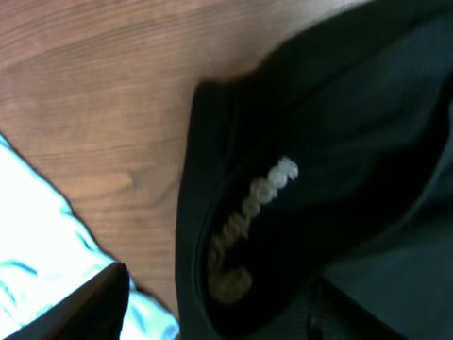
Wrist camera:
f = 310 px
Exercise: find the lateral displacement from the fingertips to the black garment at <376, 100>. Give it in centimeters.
Right 8.2 centimeters.
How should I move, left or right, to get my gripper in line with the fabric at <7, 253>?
Left.
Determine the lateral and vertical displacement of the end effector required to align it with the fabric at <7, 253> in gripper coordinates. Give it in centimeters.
Left 17.5 centimeters, down 10.3 centimeters.
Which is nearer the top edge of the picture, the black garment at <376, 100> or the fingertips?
The black garment at <376, 100>.
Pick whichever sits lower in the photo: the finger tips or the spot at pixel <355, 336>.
The spot at pixel <355, 336>.
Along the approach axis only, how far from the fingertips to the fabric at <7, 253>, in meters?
0.128 meters.
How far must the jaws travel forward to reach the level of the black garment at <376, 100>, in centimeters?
8.3 centimeters.
